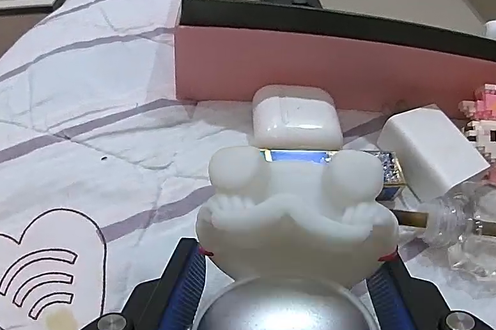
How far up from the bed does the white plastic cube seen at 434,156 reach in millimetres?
17 millimeters
